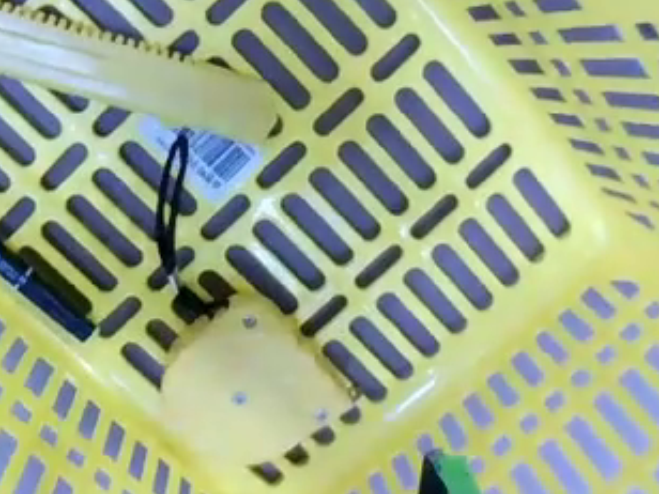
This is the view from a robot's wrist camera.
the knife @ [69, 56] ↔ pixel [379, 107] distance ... 4.3 inches
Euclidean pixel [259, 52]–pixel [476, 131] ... 3.3 inches
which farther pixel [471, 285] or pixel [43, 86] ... pixel [471, 285]
